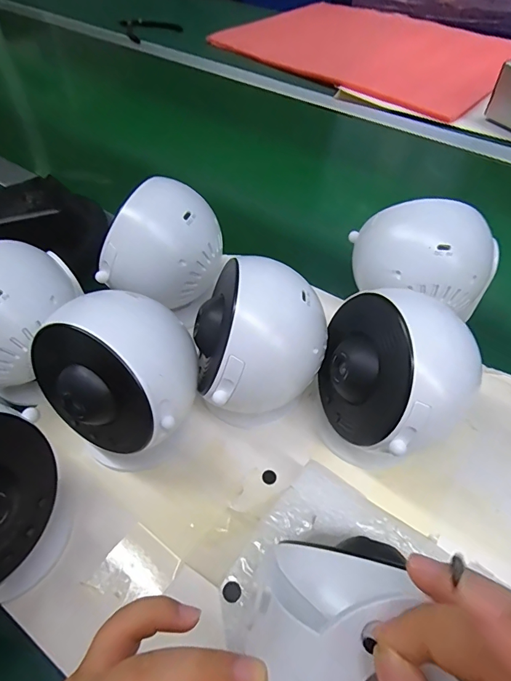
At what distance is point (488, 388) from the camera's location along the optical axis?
1.149 ft

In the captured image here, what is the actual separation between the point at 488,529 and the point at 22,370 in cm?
34.5

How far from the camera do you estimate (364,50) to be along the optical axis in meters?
0.886

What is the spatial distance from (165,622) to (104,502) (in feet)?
0.474

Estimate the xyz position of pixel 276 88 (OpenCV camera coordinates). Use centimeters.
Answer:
(3.7, -43.9, 73.3)

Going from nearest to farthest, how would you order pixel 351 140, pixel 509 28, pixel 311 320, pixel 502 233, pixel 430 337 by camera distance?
pixel 430 337 < pixel 311 320 < pixel 509 28 < pixel 502 233 < pixel 351 140

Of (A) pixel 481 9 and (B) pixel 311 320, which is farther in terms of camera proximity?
(A) pixel 481 9

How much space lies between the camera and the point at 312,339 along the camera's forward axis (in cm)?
27.1

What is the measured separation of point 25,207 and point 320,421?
0.360m

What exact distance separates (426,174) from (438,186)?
0.146 ft

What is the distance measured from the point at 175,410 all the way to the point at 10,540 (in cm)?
11.8

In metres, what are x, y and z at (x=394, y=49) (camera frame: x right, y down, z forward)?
(0.292, -0.609, 0.879)

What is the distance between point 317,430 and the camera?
0.330 metres

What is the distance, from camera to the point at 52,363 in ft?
0.898

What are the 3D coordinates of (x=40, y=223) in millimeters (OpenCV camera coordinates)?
(-219, -119, 429)

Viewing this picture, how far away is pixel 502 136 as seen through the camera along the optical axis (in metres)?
0.641

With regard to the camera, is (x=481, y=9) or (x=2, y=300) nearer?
(x=2, y=300)

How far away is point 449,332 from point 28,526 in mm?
276

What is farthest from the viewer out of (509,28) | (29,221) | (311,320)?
(509,28)

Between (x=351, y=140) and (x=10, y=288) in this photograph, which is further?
(x=351, y=140)

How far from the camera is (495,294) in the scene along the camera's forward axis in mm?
1124

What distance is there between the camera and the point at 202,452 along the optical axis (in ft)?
1.072

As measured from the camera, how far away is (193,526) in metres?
0.289
